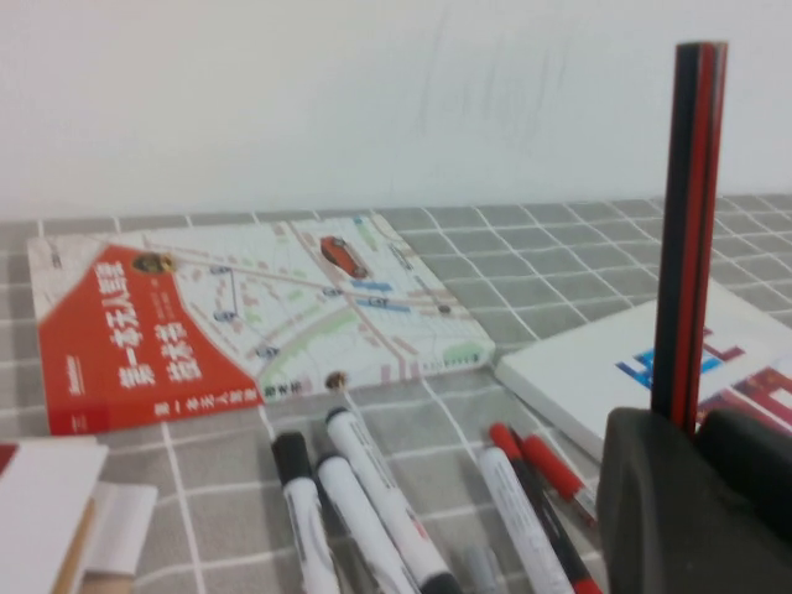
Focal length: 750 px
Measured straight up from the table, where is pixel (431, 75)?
109 mm.
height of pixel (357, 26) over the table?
142 mm.
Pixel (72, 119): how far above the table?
71 mm.
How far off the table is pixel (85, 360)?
15 mm.
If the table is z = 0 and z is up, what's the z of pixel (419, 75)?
109 mm.
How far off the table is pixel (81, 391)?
15 mm.
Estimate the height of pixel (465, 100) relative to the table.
90 mm.
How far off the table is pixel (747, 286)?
0 mm.
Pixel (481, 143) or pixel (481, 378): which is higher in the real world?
Pixel (481, 143).
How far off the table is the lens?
255 mm.
